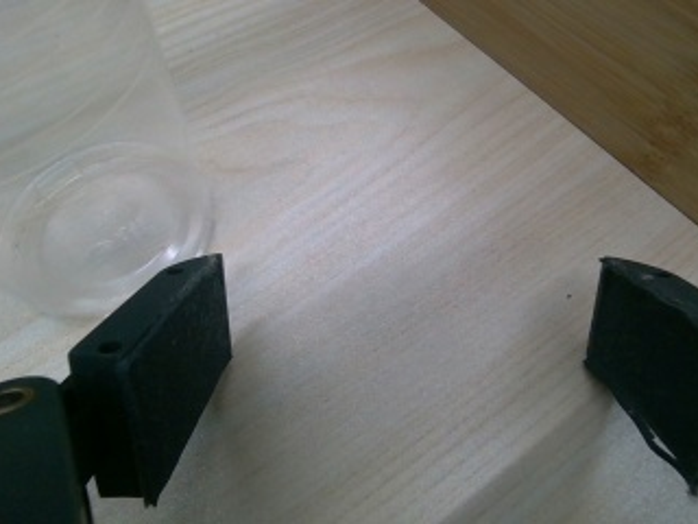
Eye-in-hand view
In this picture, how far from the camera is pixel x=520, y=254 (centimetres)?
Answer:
11.2 centimetres
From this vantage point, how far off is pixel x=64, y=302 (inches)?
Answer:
4.3 inches
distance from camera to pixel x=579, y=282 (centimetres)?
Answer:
10.8 centimetres
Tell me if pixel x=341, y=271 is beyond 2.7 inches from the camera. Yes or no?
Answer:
yes
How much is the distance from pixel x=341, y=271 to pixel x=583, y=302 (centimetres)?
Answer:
5.6 centimetres
